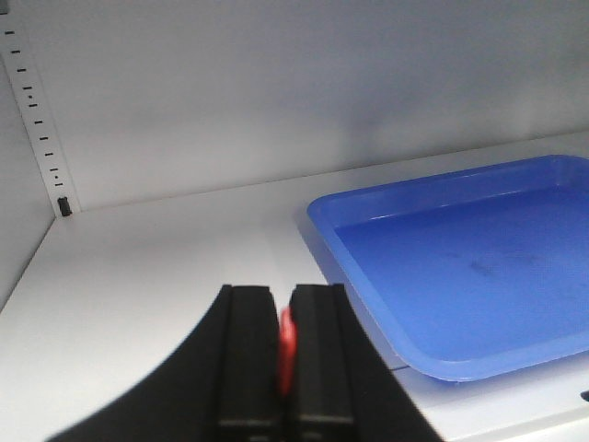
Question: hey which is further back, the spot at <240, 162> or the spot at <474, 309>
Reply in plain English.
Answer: Comparing the spot at <240, 162> with the spot at <474, 309>, the object at greater depth is the spot at <240, 162>.

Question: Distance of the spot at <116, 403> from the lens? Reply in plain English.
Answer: The spot at <116, 403> sits 6.8 centimeters from the camera.

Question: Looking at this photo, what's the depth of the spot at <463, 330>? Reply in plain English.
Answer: The image puts the spot at <463, 330> at a depth of 32.6 centimeters.

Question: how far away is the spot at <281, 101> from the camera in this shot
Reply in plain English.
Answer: The scene depth at the spot at <281, 101> is 58.1 centimeters.

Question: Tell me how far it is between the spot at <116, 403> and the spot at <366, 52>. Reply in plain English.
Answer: The distance from the spot at <116, 403> to the spot at <366, 52> is 57.2 centimeters.

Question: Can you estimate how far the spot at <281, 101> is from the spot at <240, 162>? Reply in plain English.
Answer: The segment joining the spot at <240, 162> and the spot at <281, 101> has a length of 9.6 centimeters.

